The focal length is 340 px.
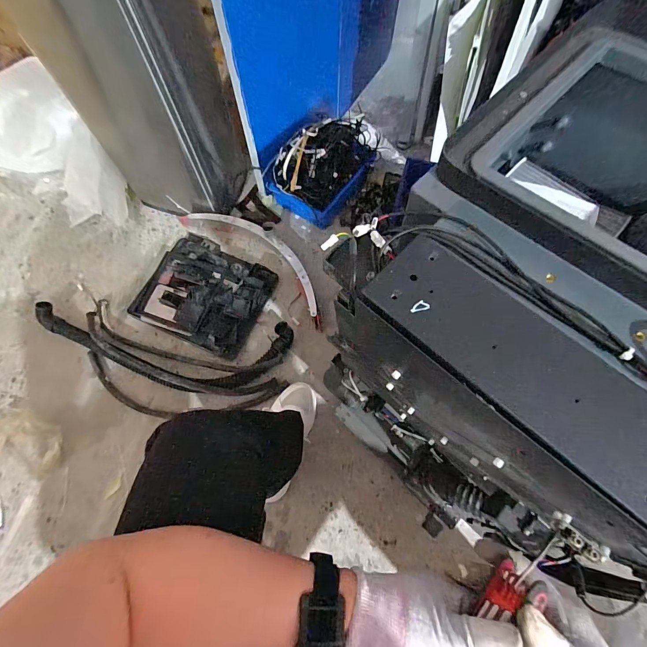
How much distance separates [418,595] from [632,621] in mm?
748

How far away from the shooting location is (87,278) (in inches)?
39.63

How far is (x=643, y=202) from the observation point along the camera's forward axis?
0.501 metres

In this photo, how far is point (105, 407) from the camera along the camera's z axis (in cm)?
86.3

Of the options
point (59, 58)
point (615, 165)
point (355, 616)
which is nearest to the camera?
point (355, 616)

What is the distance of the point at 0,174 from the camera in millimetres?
1031

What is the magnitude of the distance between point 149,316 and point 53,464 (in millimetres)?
407

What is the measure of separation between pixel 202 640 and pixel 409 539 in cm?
58.5

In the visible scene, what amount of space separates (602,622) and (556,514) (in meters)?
0.630

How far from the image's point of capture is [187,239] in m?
1.030

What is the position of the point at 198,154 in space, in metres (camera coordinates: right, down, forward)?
(-0.317, -0.431, 0.863)

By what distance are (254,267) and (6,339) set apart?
711 mm

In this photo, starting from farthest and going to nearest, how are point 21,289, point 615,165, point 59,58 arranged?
point 21,289, point 59,58, point 615,165

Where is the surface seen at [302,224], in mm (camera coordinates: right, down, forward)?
(-66, -308, 1052)

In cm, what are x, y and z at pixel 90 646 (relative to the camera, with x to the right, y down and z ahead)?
(-14.9, 20.7, 21.8)

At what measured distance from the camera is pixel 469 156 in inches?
13.50

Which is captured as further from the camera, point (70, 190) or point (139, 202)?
point (139, 202)

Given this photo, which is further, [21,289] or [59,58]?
[21,289]

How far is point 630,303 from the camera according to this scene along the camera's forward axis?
11.00 inches

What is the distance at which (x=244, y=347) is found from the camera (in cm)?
90.4

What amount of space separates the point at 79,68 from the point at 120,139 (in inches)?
6.85

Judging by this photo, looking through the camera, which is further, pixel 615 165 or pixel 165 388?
pixel 165 388

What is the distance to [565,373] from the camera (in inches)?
10.36
